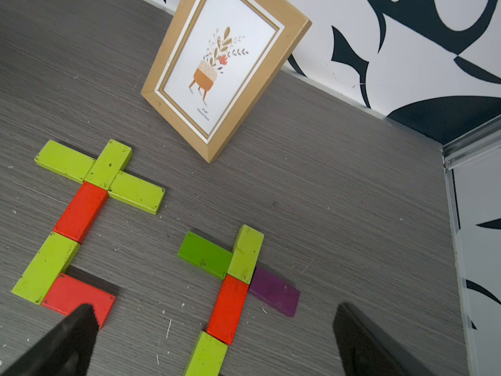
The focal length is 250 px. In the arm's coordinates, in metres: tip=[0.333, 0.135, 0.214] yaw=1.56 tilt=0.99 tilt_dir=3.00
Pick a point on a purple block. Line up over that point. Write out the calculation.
Purple block: pixel (268, 287)
Going straight down, the gripper lands at: (185, 321)
Gap right in the image ≈ 0.093 m
Gap up in the image ≈ 0.032 m
Image right, in the arm's axes = (cos(yaw), sin(yaw)) = (cos(1.56), sin(1.56)) = (0.011, 1.000)
Image up, in the arm's axes = (-sin(yaw), cos(yaw)) = (-1.000, 0.011)
Move = gap right * image right + gap up * image up = 0.093 * (0.011, 1.000) + 0.032 * (-1.000, 0.011) = (-0.031, 0.093) m
New position = tip + move = (0.333, 0.135) + (-0.031, 0.093) = (0.302, 0.228) m
Length of the move = sqrt((-0.031)^2 + 0.093^2) = 0.098 m
Lined up before the move (within 0.02 m)? 0.098 >= 0.02, so no
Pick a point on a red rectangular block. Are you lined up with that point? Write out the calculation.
Red rectangular block: pixel (234, 288)
Going straight down, the gripper lands at: (185, 321)
Gap right in the image ≈ 0.051 m
Gap up in the image ≈ 0.030 m
Image right, in the arm's axes = (cos(yaw), sin(yaw)) = (cos(1.56), sin(1.56)) = (0.011, 1.000)
Image up, in the arm's axes = (-sin(yaw), cos(yaw)) = (-1.000, 0.011)
Move = gap right * image right + gap up * image up = 0.051 * (0.011, 1.000) + 0.030 * (-1.000, 0.011) = (-0.029, 0.051) m
New position = tip + move = (0.333, 0.135) + (-0.029, 0.051) = (0.304, 0.186) m
Length of the move = sqrt((-0.029)^2 + 0.051^2) = 0.059 m
Lined up (within 0.02 m)? 0.059 >= 0.02, so no
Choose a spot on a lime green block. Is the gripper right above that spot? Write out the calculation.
Lime green block: pixel (54, 256)
Going straight down, the gripper lands at: (185, 321)
Gap right in the image ≈ -0.137 m
Gap up in the image ≈ 0.052 m
Image right, in the arm's axes = (cos(yaw), sin(yaw)) = (cos(1.56), sin(1.56)) = (0.011, 1.000)
Image up, in the arm's axes = (-sin(yaw), cos(yaw)) = (-1.000, 0.011)
Move = gap right * image right + gap up * image up = -0.137 * (0.011, 1.000) + 0.052 * (-1.000, 0.011) = (-0.054, -0.136) m
New position = tip + move = (0.333, 0.135) + (-0.054, -0.136) = (0.279, -0.001) m
Length of the move = sqrt((-0.054)^2 + (-0.136)^2) = 0.146 m
Lined up (within 0.02 m)? 0.146 >= 0.02, so no
